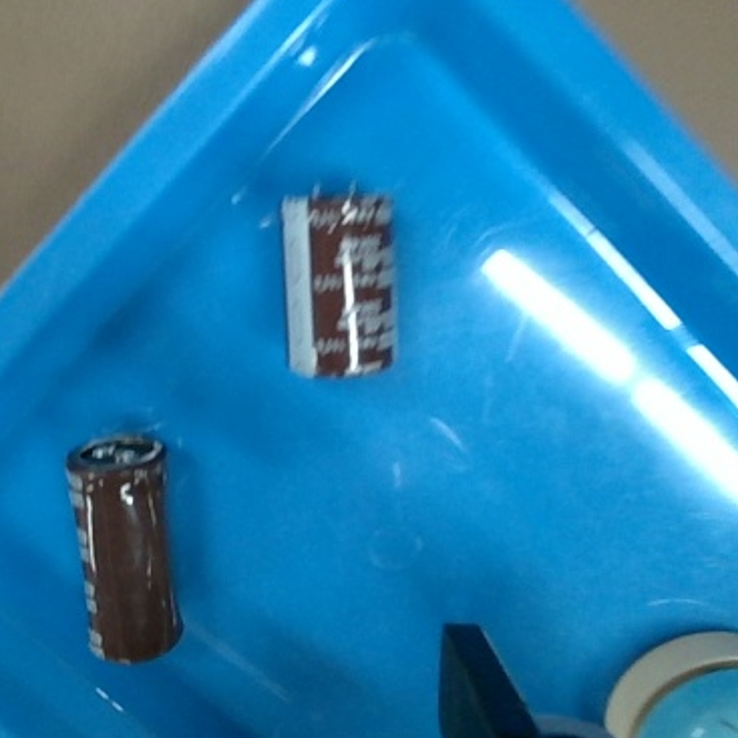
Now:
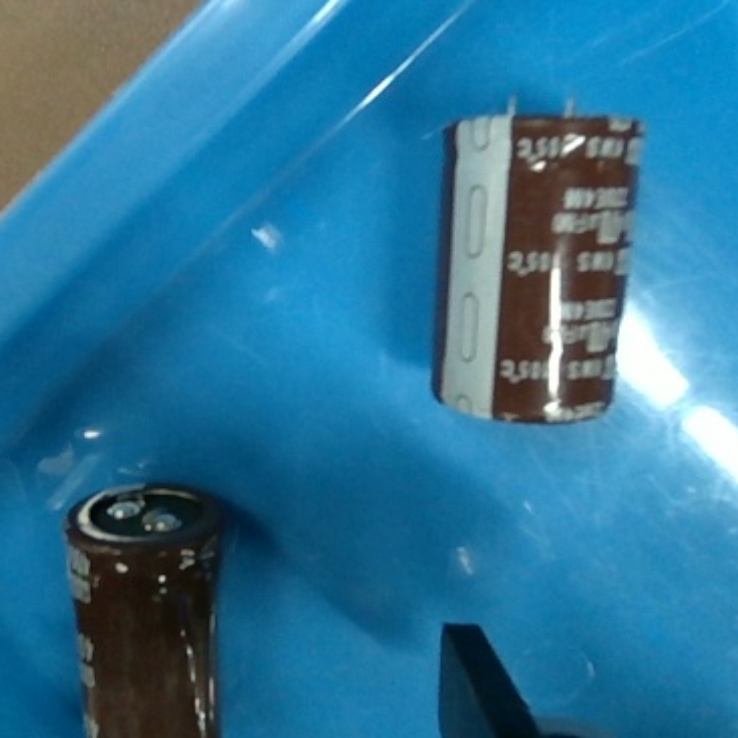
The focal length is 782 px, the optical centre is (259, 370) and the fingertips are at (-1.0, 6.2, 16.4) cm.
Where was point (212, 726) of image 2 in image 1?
[166, 586]
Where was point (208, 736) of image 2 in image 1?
[164, 590]
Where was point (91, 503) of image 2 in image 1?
[81, 451]
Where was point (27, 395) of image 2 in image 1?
[36, 382]
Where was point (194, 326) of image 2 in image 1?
[140, 331]
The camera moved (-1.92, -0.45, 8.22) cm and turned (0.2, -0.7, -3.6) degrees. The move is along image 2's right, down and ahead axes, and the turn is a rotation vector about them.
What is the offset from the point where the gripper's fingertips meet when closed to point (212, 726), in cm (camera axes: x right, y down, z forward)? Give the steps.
In image 1: (166, 586)
Lens distortion: small
Without the rotation = (166, 586) rotated by (-0.2, 0.7, 3.6) degrees = (162, 583)
Disparity in y = 583 − 726 = -143 px
Pixels from centre = 583 − 370 = 213 px
Depth = (focal length × move down − pixels from centre × move ahead) ÷ disparity = (782 × (-0.45) − 213 × 8.22) ÷ (-143) = (-351.9 − 1750.86) ÷ (-143) = -2102.76 ÷ (-143) = 14.7 cm
Right of the camera = (x − centre x) × depth ÷ focal length = (212 − 259) × 14.7 ÷ 782 = -0.9 cm
Down from the camera = (y − centre y) × depth ÷ focal length = (726 − 370) × 14.7 ÷ 782 = 6.7 cm
From the fingertips = (right, down, depth) − fingertips = (-0.9, 6.7, 14.7) − (-1.0, 6.2, 16.4) = (0.1, 0.5, -1.7) cm
Between the fingers? yes
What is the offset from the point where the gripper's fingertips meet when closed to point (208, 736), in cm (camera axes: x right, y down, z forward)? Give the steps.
In image 1: (164, 590)
Lens distortion: small
Without the rotation = (164, 590) rotated by (-0.2, 0.7, 3.6) degrees = (160, 587)
Disparity in y = 587 − 736 = -149 px
Pixels from centre = 587 − 370 = 217 px
Depth = (focal length × move down − pixels from centre × move ahead) ÷ disparity = (782 × (-0.45) − 217 × 8.22) ÷ (-149) = (-351.9 − 1783.74) ÷ (-149) = -2135.64 ÷ (-149) = 14.3 cm
Right of the camera = (x − centre x) × depth ÷ focal length = (208 − 259) × 14.3 ÷ 782 = -0.9 cm
Down from the camera = (y − centre y) × depth ÷ focal length = (736 − 370) × 14.3 ÷ 782 = 6.7 cm
From the fingertips = (right, down, depth) − fingertips = (-0.9, 6.7, 14.3) − (-1.0, 6.2, 16.4) = (0.1, 0.5, -2.1) cm
Between the fingers? yes
